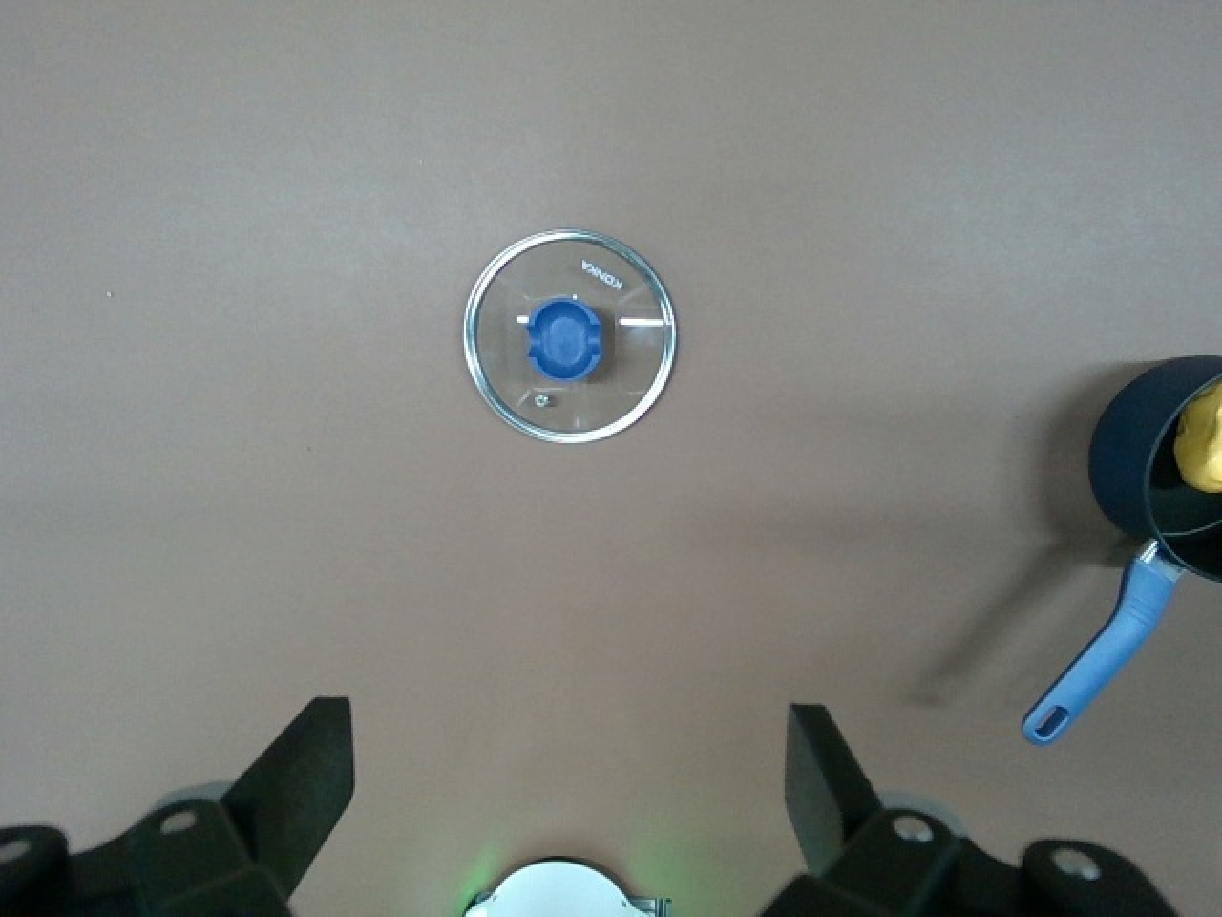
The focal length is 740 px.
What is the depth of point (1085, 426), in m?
0.611
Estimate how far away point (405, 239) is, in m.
0.596
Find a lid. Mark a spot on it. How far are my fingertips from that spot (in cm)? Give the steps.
Where the fingertips would meet: pixel (570, 746), depth ~ 16.4 cm
Lid: pixel (569, 316), depth ~ 54.9 cm
Forward = object depth - fingertip depth = 54.9 - 16.4 = 38.5 cm
Right of the fingertips ~ -2.5 cm
Down from the fingertips ~ -17.4 cm
Distance = sqrt(forward**2 + right**2 + down**2) = sqrt(38.5**2 + (-2.5)**2 + (-17.4)**2) = 42.3 cm
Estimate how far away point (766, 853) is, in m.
0.700
